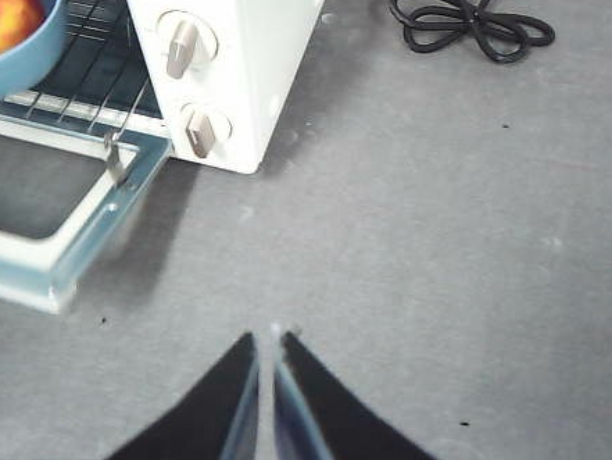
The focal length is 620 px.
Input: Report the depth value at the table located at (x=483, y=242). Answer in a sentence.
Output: The distance between the lens and the table located at (x=483, y=242) is 46.4 centimeters.
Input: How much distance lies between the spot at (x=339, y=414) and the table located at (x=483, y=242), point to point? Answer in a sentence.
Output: The segment joining the spot at (x=339, y=414) and the table located at (x=483, y=242) has a length of 39.0 centimeters.
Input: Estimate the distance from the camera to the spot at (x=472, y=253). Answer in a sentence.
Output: Looking through the camera, the spot at (x=472, y=253) is about 45.9 centimeters away.
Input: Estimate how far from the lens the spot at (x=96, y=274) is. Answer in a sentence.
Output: The distance between the lens and the spot at (x=96, y=274) is 44.9 centimeters.
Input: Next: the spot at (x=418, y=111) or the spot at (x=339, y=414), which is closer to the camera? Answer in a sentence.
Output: Of the spot at (x=418, y=111) and the spot at (x=339, y=414), the shallower in depth is the spot at (x=339, y=414).
